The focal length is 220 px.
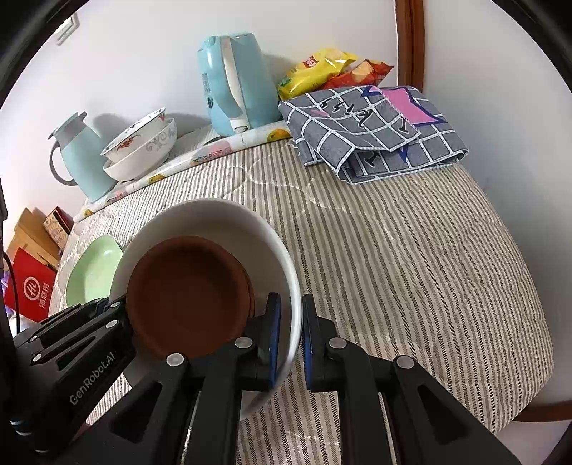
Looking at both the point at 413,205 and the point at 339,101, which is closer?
the point at 413,205

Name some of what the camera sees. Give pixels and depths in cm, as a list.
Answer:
- brown dishes (189, 297): 11.4 cm

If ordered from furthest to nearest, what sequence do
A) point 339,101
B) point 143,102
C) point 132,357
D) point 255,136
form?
point 143,102 → point 255,136 → point 339,101 → point 132,357

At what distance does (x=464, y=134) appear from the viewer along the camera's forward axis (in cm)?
33.0

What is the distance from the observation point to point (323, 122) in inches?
10.14

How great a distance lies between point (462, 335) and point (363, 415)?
19.0cm

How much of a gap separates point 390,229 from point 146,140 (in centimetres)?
44.7

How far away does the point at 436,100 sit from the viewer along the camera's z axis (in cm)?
37.1

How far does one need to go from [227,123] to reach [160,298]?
0.351 meters

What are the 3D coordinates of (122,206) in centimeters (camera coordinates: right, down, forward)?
(-35.2, -7.7, 35.7)

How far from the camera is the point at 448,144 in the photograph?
0.247 meters

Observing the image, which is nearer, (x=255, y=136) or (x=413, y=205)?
(x=413, y=205)

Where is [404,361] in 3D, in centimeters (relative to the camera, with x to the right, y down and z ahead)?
(4.1, 4.2, 6.3)

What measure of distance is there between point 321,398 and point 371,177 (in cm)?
26.3

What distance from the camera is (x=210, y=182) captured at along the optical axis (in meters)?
0.327

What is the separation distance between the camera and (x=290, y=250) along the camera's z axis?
0.778 ft

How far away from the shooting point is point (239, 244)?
0.428 feet

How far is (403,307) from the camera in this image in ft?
0.600
